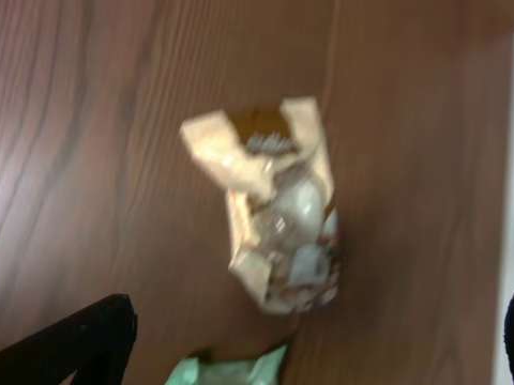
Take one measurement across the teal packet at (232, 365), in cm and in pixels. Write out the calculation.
Real size: about 9.4 cm
Edges: (178, 365), (280, 365)
Size in pixels = 280 - 178 = 102 px
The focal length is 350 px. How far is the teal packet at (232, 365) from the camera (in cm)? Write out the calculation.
Distance from the camera = focal length * real size / size in pixels = 350 * 9.4 / 102 = 32.3 cm
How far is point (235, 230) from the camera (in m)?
0.354
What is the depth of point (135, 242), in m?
0.318
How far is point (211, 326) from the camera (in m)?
0.343
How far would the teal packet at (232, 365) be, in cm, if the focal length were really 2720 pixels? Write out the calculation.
Distance from the camera = focal length * real size / size in pixels = 2720 * 9.4 / 102 = 250.7 cm
